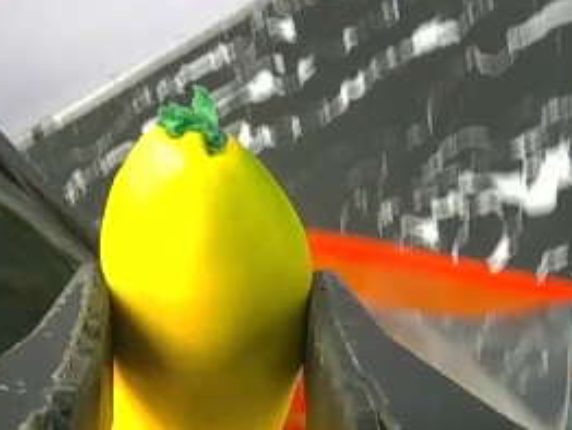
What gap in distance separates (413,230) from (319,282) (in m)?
0.32

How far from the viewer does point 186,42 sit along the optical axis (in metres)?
0.59

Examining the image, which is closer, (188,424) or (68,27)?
(188,424)

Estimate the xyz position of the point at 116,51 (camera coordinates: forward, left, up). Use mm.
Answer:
(615, 124, 120)

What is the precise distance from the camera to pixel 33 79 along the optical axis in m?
0.63

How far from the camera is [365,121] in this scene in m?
0.50

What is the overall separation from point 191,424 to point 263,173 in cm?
4.3

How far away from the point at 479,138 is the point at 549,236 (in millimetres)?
72

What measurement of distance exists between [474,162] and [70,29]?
1.071ft

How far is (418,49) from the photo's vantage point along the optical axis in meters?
0.52

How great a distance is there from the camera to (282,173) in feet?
1.65

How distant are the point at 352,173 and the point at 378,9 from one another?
12.6cm

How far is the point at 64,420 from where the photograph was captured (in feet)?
0.31

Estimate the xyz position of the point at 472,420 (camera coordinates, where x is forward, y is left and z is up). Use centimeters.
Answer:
(8.6, -1.8, -2.0)

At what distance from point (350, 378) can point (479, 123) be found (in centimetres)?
39.0

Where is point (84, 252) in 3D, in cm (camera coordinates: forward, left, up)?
(18.2, 4.3, -0.8)

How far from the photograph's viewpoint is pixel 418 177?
18.45 inches

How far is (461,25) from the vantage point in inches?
20.33

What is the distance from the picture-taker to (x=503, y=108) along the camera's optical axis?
47.5 centimetres
